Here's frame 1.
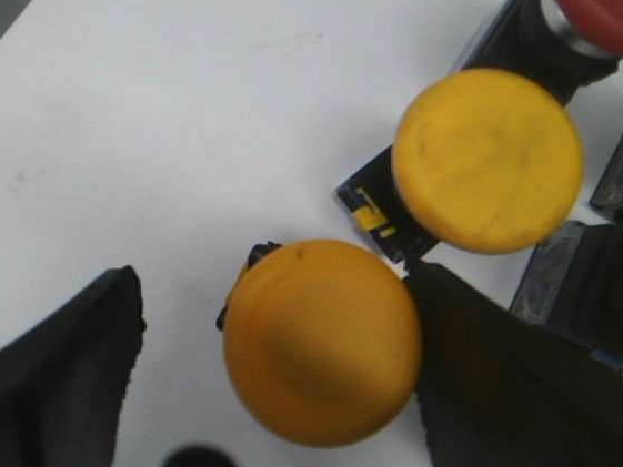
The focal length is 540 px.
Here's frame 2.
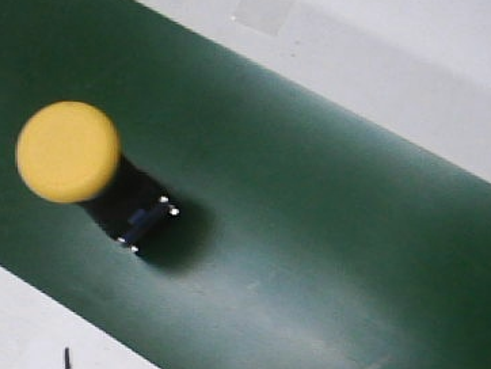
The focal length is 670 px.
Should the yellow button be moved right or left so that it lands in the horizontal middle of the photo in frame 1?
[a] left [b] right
a

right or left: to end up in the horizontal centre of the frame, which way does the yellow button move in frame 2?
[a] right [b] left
a

